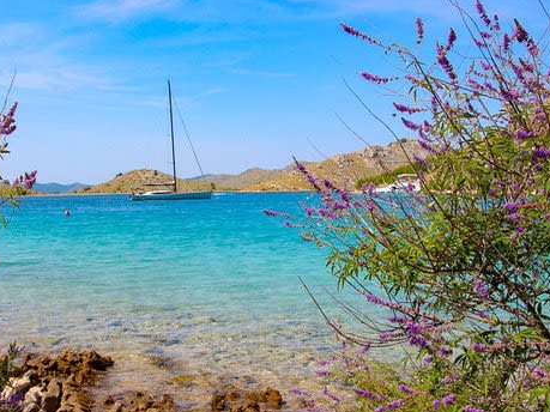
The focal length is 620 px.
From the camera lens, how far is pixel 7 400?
13.7 feet

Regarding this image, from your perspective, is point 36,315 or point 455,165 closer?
point 455,165

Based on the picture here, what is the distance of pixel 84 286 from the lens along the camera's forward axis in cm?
2091

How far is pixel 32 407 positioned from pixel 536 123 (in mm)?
7473

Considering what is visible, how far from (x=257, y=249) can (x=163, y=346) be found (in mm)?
19664

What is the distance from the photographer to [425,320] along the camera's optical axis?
451cm

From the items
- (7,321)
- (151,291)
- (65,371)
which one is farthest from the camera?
(151,291)

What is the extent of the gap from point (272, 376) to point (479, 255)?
7050mm

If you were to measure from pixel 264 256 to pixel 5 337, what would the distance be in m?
16.2

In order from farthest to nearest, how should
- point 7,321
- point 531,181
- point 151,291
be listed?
1. point 151,291
2. point 7,321
3. point 531,181

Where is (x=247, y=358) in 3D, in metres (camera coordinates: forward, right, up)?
(11.83, -0.53, -2.93)

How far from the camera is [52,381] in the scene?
980 cm

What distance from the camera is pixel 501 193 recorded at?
4205 mm

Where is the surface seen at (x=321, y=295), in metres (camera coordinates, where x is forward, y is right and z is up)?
(17.52, 1.31, -2.52)

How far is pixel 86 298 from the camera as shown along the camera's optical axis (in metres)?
18.6

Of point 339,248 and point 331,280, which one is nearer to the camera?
point 339,248

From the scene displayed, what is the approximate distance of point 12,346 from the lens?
463 centimetres

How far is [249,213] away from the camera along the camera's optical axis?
246ft

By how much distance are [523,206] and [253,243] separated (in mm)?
32540

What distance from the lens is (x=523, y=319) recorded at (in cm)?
441

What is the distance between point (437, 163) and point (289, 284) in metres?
16.3

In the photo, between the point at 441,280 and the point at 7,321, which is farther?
the point at 7,321

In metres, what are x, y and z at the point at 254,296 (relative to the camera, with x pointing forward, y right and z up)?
(18.52, -0.61, -2.71)
